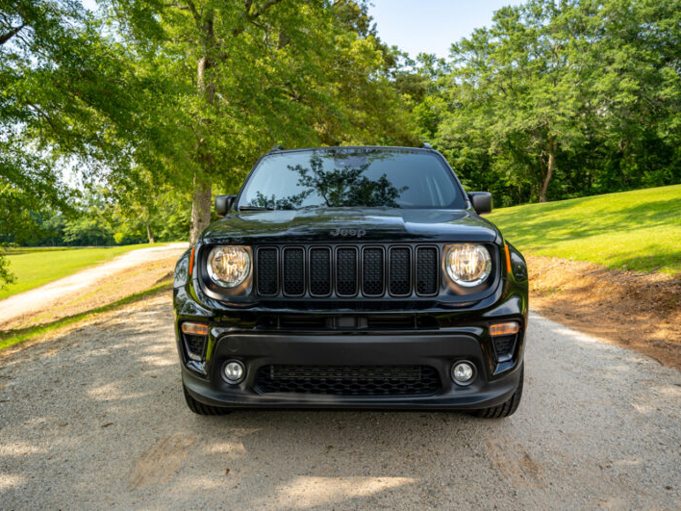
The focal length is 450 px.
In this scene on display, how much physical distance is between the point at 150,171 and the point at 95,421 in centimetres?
593

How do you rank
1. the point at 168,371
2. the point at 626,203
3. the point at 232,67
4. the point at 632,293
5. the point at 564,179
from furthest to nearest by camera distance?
the point at 564,179, the point at 626,203, the point at 232,67, the point at 632,293, the point at 168,371

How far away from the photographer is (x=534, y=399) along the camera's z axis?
3458 mm

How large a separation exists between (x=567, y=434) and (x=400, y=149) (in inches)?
102

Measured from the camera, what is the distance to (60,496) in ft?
7.78

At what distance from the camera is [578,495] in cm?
232

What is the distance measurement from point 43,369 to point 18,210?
3.63 m

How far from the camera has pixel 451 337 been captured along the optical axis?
240cm

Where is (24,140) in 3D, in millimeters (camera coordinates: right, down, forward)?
(-5336, -1948, 7545)

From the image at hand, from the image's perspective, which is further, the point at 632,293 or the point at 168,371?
the point at 632,293

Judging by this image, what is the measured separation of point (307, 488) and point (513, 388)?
4.14 feet

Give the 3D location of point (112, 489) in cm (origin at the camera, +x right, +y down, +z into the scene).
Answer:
(-123, 126, 242)

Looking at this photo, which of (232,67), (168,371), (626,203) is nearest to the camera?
(168,371)

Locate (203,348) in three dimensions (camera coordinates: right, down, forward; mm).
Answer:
(-786, 534, 2577)

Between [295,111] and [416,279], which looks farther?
[295,111]

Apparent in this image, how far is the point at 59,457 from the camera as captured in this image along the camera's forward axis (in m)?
2.76

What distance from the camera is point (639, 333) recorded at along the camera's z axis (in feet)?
17.8

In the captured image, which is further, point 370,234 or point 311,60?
point 311,60

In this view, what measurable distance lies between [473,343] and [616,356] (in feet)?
9.85

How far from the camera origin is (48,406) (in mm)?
3600

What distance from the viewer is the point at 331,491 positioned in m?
2.35

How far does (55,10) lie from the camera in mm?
7222

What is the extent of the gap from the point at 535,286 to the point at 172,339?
7.02 metres
